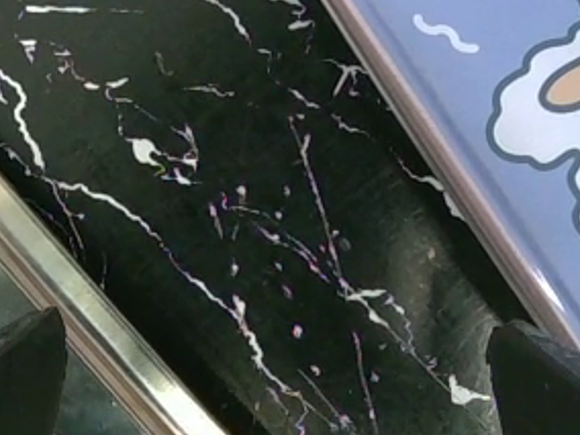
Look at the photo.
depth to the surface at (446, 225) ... 8.1 inches
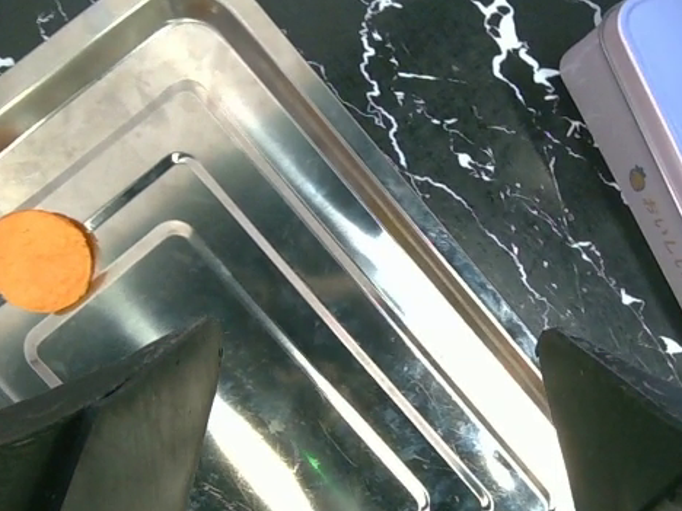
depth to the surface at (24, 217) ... 9.6 inches
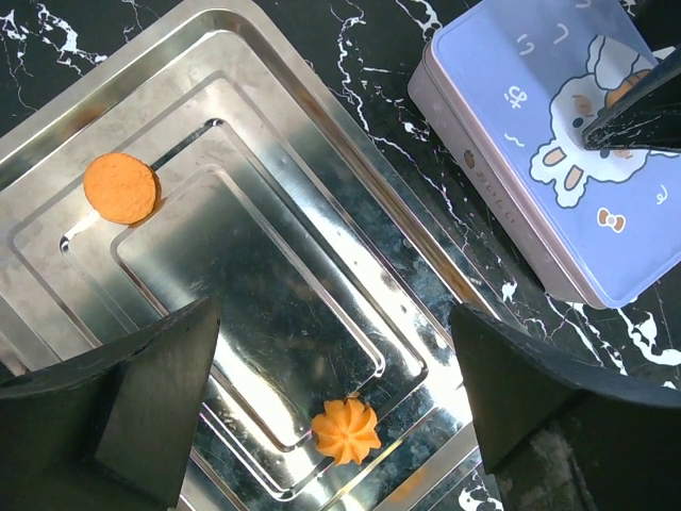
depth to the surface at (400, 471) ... 10.9 inches
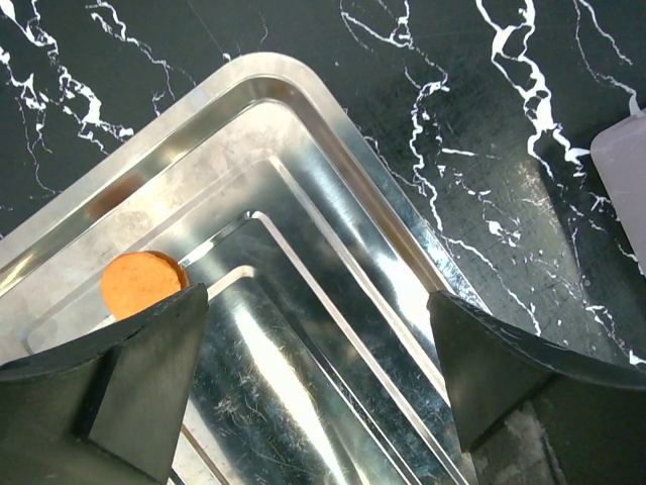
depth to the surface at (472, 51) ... 8.1 inches
